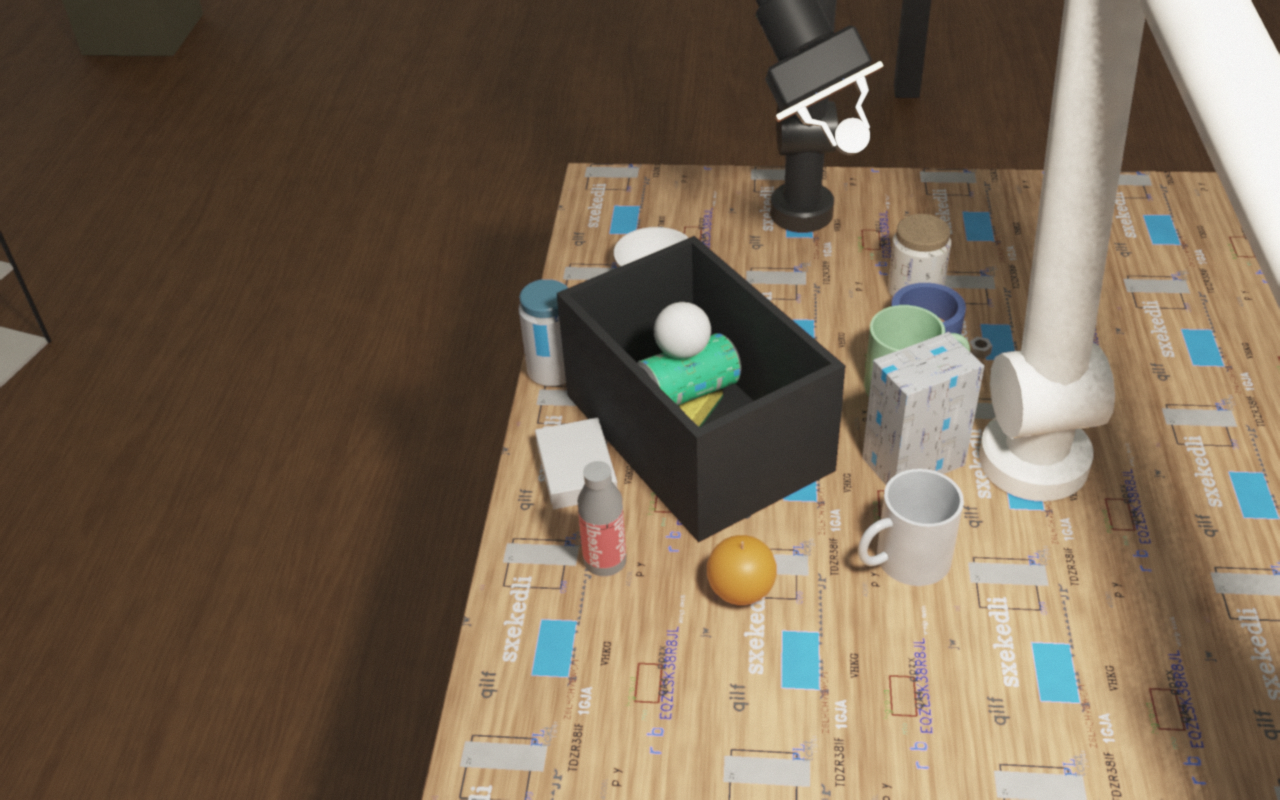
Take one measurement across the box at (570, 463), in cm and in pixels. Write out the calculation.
Real size ~ 8.0 cm
Edge pixels: (543, 470), (608, 454)
Size in pixels = sqrt((608 - 543)**2 + (470 - 454)**2) = 67 px
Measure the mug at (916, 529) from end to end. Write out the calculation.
Real size ~ 12.5 cm
Edge pixels: (893, 578), (943, 475)
Size in pixels = sqrt((943 - 893)**2 + (578 - 475)**2) = 114 px
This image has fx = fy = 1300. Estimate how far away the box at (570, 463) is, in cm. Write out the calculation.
Distance = focal length * real size / size in pixels = 1300 * 8.0 / 67 = 155.2 cm
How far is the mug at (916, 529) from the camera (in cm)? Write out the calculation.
Distance = focal length * real size / size in pixels = 1300 * 12.5 / 114 = 142.5 cm
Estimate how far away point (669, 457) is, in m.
1.454
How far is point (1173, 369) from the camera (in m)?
1.662
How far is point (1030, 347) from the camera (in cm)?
141.9
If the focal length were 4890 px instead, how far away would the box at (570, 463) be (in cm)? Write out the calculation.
Distance = focal length * real size / size in pixels = 4890 * 8.0 / 67 = 583.9 cm
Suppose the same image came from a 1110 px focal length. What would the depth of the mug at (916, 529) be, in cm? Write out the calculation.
Distance = focal length * real size / size in pixels = 1110 * 12.5 / 114 = 121.7 cm
